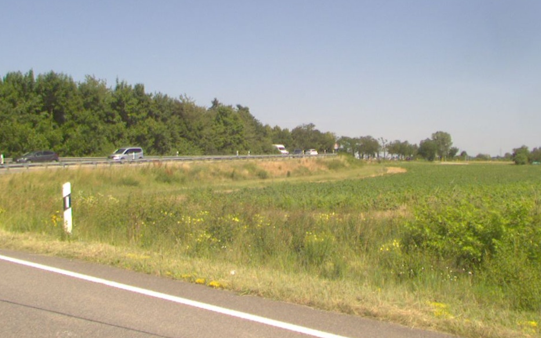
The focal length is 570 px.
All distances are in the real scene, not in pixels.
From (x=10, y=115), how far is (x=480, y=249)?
188 ft

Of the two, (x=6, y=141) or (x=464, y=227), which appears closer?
(x=464, y=227)

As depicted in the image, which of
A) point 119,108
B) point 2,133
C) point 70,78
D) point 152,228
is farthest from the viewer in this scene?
point 119,108

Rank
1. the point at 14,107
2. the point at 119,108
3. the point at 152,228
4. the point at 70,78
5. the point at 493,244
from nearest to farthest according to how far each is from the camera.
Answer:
the point at 493,244
the point at 152,228
the point at 14,107
the point at 70,78
the point at 119,108

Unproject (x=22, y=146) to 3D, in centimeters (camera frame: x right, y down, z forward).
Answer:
(-2520, -217, 5706)

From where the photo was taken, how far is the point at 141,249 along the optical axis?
1105 centimetres

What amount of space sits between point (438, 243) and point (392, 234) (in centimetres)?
182

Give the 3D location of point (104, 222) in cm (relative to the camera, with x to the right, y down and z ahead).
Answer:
(-406, 124, 1384)

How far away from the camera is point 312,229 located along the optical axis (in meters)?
10.6

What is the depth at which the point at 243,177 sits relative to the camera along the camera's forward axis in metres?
62.2

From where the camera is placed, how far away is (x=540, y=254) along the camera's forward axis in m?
7.88

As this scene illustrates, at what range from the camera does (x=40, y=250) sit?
893cm

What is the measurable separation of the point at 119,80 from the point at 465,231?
69153mm

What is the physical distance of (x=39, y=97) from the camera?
6381 centimetres

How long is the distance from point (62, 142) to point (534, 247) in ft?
193

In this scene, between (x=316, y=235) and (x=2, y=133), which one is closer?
(x=316, y=235)

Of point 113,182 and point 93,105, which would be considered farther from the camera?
point 93,105

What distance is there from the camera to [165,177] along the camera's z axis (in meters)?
48.4

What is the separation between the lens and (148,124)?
73.1 meters

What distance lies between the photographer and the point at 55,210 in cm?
1370

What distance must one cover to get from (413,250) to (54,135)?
56687mm

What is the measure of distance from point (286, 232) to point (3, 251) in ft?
15.1

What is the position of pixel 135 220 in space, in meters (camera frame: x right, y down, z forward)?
(-3.05, 1.11, 12.88)
